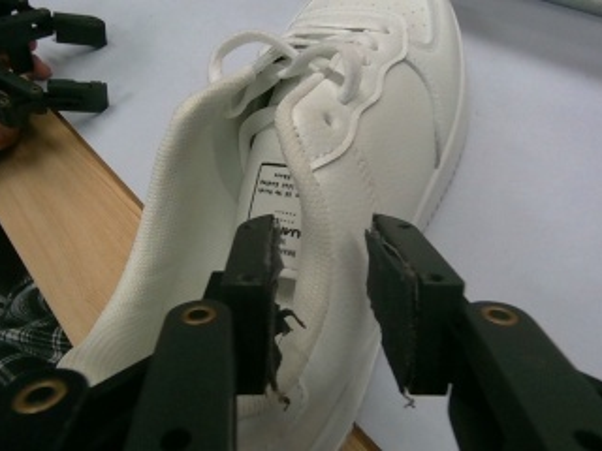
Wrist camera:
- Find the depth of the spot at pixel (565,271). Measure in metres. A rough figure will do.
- Depth: 0.18 m.
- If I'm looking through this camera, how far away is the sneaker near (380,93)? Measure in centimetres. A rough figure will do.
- It's 16 cm away.
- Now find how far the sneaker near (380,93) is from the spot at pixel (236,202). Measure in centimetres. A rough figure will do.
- Just about 8 cm.
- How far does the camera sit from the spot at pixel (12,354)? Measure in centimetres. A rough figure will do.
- About 32 cm from the camera.
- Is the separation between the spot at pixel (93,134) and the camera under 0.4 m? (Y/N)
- Y
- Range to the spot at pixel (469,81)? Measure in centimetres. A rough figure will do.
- Maybe 24 cm.
